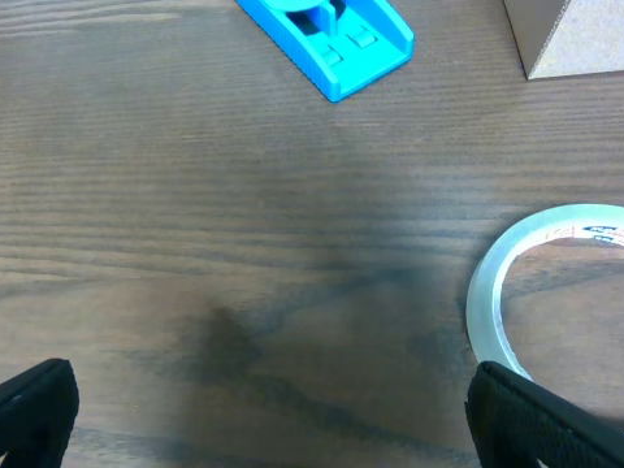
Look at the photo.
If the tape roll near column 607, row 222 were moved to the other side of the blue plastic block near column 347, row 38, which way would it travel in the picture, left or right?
Left
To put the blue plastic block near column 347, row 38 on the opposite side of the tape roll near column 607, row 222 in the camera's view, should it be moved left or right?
Right
